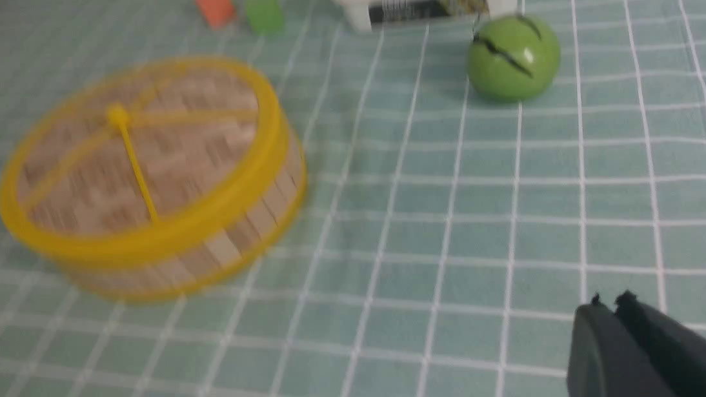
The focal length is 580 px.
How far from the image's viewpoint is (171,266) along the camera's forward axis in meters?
0.423

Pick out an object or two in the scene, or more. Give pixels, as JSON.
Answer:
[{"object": "lid", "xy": [138, 151]}]

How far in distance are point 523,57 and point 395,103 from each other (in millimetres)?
148

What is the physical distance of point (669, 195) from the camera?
40.7 cm

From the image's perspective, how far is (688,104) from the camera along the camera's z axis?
0.455m

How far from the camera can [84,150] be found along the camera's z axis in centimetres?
46.7

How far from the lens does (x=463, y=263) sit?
422 millimetres

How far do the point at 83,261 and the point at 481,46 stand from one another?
34.2 cm

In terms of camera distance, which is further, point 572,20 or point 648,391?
point 572,20

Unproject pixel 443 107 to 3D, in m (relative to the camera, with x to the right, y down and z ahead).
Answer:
(0.084, -0.085, 0.544)

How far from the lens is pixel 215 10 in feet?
2.399

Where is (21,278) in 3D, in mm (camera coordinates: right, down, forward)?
(-306, 74, 553)

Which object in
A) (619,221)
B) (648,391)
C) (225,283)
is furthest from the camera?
(225,283)

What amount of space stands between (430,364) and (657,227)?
0.593ft

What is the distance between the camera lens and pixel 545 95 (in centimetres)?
51.3

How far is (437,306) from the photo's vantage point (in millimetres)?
404

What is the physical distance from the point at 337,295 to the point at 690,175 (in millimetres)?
269

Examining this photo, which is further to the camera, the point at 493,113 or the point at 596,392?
the point at 493,113
